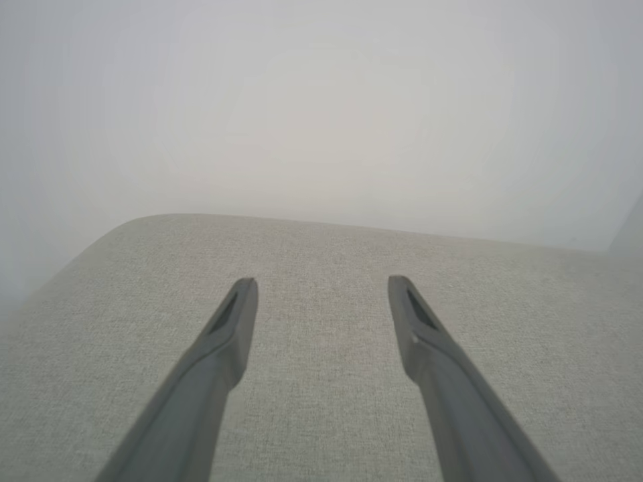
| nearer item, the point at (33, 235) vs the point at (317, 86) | The point at (317, 86) |
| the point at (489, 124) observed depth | 0.599 m |
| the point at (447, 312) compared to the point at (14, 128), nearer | The point at (447, 312) |
